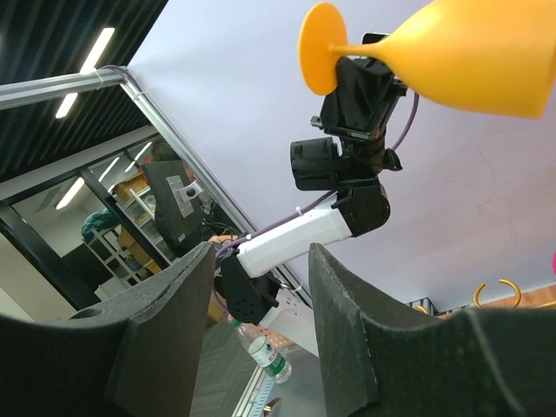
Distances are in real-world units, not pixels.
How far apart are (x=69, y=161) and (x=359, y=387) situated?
4722 millimetres

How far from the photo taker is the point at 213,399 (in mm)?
2708

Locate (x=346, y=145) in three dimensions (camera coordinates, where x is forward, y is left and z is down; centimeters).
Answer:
(43.1, -9.0, -7.7)

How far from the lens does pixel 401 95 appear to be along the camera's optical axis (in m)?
0.386

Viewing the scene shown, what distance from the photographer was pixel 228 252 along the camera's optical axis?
53.7 cm

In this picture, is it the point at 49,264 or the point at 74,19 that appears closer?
the point at 74,19

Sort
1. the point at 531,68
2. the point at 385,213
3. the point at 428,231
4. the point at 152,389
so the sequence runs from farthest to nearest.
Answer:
the point at 428,231
the point at 385,213
the point at 531,68
the point at 152,389

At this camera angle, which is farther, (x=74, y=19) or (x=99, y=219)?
(x=99, y=219)

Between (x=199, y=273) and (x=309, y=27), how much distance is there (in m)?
0.224

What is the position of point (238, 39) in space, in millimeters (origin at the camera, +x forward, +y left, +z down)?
(718, 79, -356)

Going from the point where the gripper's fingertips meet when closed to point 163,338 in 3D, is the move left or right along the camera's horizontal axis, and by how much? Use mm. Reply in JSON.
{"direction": "left", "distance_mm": 20}

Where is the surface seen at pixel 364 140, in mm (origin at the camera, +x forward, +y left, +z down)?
(369, -97, -72)

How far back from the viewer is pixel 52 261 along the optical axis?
3.689 metres

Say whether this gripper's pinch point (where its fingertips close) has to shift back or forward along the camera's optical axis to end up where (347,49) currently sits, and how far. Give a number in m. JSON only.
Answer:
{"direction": "forward", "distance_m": 0.129}

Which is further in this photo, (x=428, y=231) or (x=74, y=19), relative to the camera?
(x=74, y=19)

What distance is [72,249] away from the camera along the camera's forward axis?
4.125 m

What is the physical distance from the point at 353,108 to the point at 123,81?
0.722 m

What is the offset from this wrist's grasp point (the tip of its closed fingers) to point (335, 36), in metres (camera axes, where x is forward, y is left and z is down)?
(0.136, -0.058, -0.164)

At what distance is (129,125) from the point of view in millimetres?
4612

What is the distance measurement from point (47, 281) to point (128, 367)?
447.0cm

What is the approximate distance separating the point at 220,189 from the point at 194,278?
32.18 inches

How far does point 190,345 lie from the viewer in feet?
0.348

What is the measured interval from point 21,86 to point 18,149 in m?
3.334

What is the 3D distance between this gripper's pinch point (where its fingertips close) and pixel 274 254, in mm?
376

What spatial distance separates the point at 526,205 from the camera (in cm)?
65.6

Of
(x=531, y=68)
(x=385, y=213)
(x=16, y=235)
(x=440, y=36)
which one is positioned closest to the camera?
(x=531, y=68)

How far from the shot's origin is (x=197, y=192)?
0.920 metres
